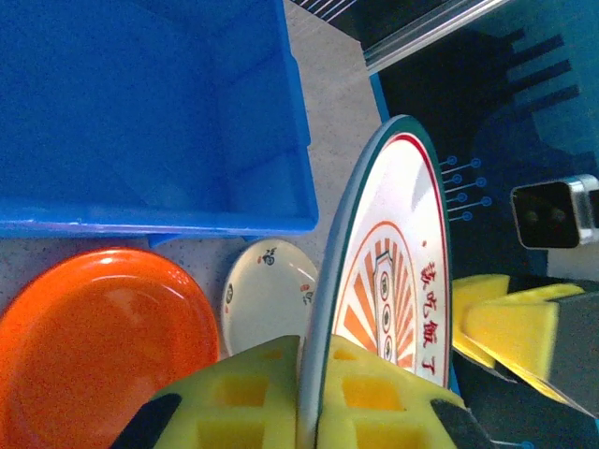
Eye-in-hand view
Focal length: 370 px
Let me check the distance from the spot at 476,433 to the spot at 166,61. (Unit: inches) 14.5 in.
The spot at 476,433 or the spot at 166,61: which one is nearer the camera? The spot at 476,433.
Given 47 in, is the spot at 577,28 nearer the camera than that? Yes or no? Yes.
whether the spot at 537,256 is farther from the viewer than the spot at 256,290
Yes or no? Yes.
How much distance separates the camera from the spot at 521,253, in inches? 25.0 in.
